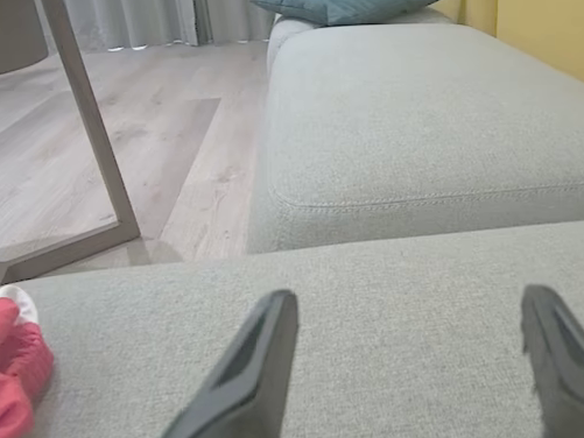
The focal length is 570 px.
What's the z-distance of point 384,302 from the camera, in centimeters? 35.4 cm.
Which of these two is further from the camera: point 117,240, point 77,333? Point 117,240.
quick check: point 304,369 or point 96,138 closer to cam? Point 304,369.
Depth estimate for point 77,268, please. (Unit: centimeters) 124.6 cm.
How far does point 217,302 lie from the point of view of this shot, in centimeters? 39.0 cm.
